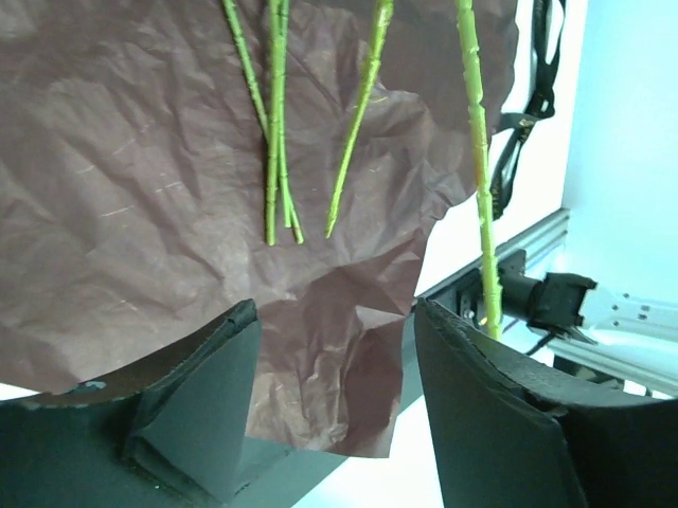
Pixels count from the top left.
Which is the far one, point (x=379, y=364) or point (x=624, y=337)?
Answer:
point (x=624, y=337)
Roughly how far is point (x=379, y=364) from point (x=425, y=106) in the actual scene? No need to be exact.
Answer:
23 centimeters
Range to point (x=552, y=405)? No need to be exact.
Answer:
6 centimeters
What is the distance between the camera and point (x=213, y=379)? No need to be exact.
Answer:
9 centimeters
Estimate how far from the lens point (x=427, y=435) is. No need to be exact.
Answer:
58 centimeters
